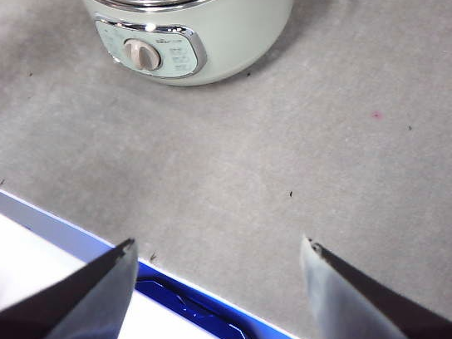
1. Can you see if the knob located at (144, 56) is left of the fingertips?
Yes
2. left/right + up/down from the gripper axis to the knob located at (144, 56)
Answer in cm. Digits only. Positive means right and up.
-8.4, 4.6
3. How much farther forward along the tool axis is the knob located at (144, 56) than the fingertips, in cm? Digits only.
29.6
